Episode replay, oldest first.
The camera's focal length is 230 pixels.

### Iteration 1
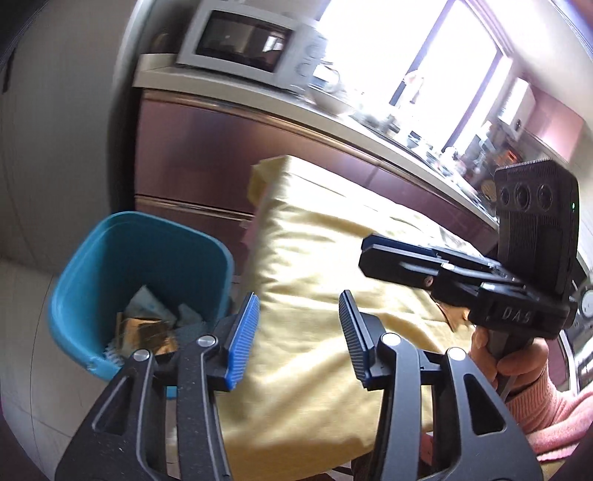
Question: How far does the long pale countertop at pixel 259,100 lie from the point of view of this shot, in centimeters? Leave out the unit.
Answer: 46.5


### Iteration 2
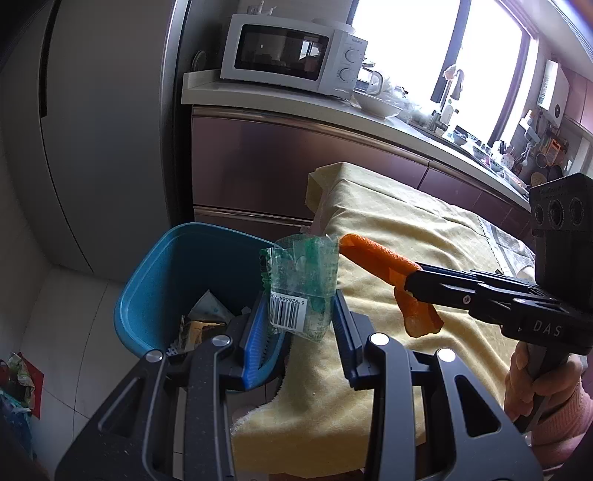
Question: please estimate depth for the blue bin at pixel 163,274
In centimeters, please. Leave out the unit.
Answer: 27.6

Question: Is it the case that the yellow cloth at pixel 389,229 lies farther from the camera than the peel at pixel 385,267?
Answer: Yes.

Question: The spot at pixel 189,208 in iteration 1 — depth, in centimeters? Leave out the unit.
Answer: 63.5

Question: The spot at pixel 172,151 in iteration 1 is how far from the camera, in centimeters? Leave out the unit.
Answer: 50.0

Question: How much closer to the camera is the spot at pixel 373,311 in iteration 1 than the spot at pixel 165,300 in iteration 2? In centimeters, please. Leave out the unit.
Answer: 6.7

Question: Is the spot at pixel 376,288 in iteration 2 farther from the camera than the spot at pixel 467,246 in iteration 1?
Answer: No.

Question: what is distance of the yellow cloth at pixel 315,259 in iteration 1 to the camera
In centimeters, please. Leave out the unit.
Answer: 24.1

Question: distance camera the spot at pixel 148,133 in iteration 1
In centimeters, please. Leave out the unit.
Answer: 44.3

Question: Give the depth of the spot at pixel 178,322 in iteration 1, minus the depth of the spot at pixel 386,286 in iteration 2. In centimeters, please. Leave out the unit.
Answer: 10.4

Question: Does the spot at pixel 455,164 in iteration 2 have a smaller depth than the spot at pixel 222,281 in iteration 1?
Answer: No.

